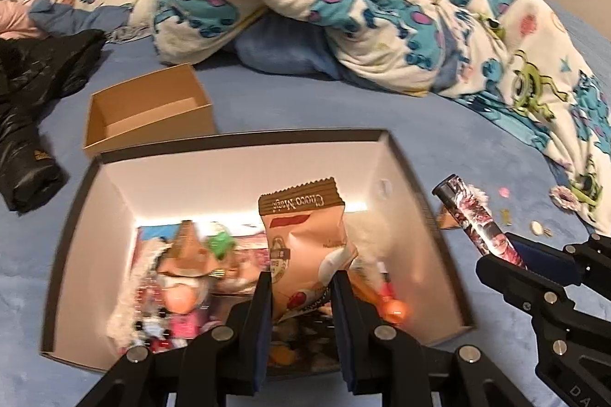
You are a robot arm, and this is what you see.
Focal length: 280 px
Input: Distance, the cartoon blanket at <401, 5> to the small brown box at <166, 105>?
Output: 52.9 cm
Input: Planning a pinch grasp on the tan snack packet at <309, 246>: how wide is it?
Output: 3.1 cm
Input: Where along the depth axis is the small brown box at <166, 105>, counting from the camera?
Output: 47.4 cm
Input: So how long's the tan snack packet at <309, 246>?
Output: 5.0 cm
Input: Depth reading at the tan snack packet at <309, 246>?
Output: 10.8 cm
